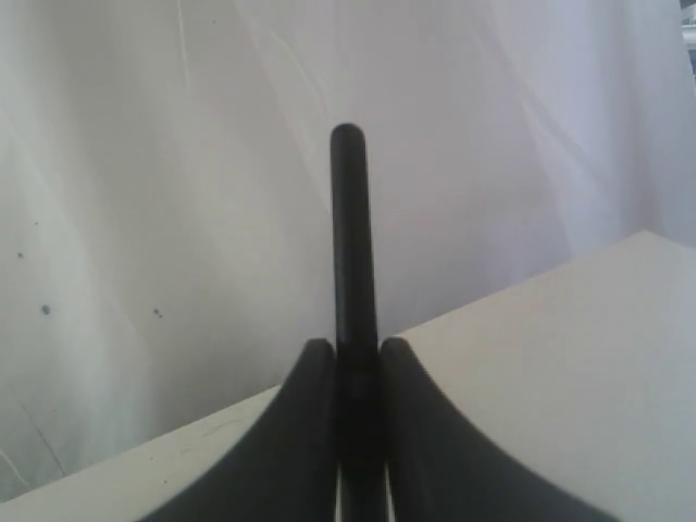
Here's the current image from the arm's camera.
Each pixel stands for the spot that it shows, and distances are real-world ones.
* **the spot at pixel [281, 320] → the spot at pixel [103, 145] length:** 26.6 centimetres
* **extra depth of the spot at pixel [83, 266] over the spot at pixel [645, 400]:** 20.3 centimetres
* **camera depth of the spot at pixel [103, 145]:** 54.1 centimetres
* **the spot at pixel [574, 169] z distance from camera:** 62.0 centimetres
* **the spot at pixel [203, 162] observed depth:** 55.9 centimetres
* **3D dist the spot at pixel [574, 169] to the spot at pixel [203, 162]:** 41.5 centimetres
